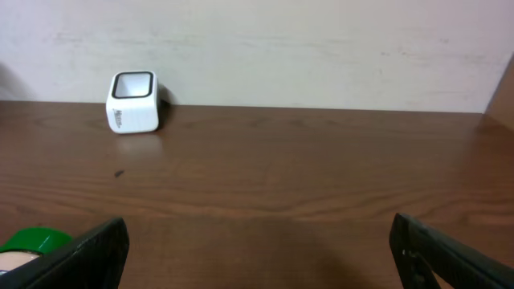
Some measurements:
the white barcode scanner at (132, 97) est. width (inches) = 3.5
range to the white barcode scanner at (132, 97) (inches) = 18.8
